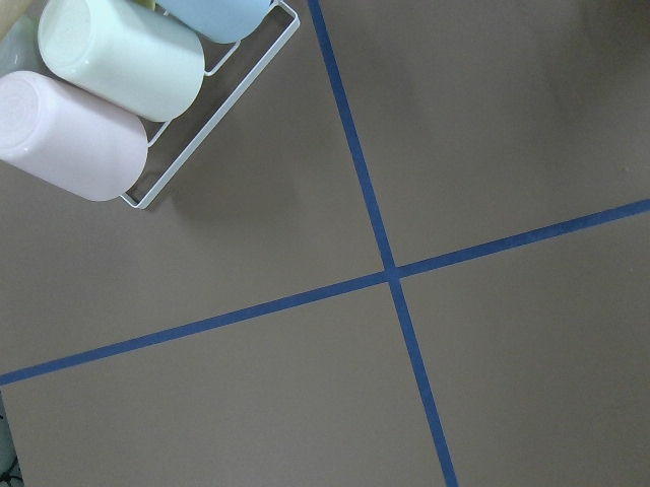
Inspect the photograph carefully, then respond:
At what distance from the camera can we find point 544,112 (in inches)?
15.41

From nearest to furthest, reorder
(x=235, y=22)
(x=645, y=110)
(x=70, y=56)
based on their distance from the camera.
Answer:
1. (x=70, y=56)
2. (x=235, y=22)
3. (x=645, y=110)

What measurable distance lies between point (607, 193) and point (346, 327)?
9.53 inches

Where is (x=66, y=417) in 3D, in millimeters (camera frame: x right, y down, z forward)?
(-247, 163, 448)

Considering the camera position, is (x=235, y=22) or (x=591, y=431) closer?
(x=235, y=22)

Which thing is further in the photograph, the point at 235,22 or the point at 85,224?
the point at 85,224

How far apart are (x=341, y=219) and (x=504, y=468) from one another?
0.25 metres

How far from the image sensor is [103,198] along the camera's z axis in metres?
0.35

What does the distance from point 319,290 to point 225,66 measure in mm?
219

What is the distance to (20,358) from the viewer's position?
17.92 inches

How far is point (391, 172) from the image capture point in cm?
40.8

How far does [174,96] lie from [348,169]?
15.5 centimetres

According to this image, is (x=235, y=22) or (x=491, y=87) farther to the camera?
(x=491, y=87)

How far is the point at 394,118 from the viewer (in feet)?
1.34

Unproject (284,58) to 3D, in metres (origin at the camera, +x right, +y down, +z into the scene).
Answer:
(-0.036, -0.168, 0.421)

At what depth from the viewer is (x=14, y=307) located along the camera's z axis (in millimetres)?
456

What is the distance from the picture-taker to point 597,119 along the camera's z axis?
0.39 m

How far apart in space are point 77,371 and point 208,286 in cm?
15.4

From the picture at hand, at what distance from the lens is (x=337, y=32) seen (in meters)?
0.41

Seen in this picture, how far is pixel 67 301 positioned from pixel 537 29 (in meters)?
0.48

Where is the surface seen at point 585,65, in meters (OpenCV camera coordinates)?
(0.214, -0.149, 0.387)

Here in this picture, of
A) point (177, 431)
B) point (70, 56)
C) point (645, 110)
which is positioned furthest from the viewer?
point (177, 431)

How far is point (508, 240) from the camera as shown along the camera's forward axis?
0.40m
